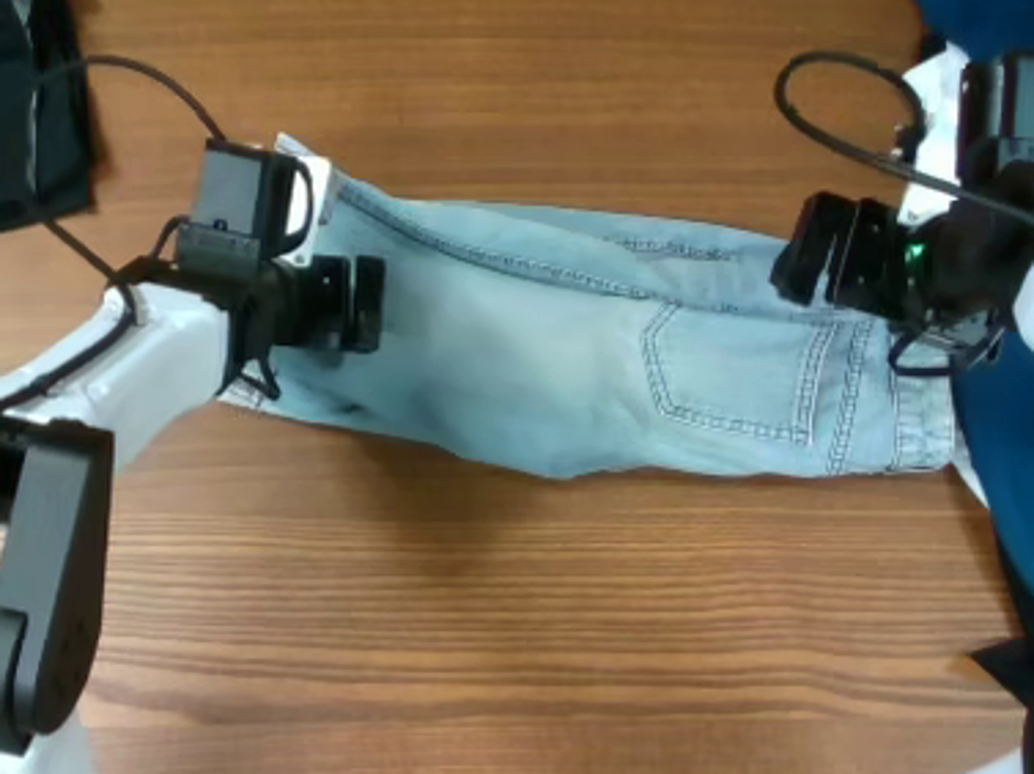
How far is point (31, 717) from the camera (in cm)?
48.1
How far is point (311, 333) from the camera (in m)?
0.856
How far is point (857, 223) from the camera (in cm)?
73.8
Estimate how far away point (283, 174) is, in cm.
74.7
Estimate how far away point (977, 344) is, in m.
0.750
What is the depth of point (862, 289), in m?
0.738
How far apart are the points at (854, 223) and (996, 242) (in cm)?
16.4
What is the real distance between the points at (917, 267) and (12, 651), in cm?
51.4
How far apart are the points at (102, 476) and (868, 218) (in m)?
0.479
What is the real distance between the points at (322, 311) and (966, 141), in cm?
41.2
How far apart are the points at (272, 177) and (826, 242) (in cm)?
33.5
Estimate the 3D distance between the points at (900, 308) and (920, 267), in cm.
4.2
